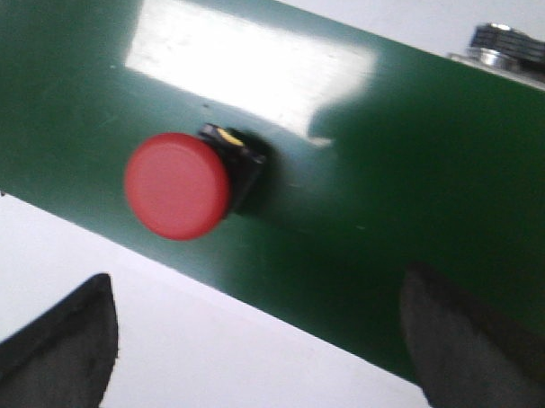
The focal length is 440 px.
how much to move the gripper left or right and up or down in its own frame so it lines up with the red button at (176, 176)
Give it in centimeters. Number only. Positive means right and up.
[-2.8, 2.2]

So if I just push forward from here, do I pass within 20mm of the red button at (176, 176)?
no

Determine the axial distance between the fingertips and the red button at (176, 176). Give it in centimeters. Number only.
3.9

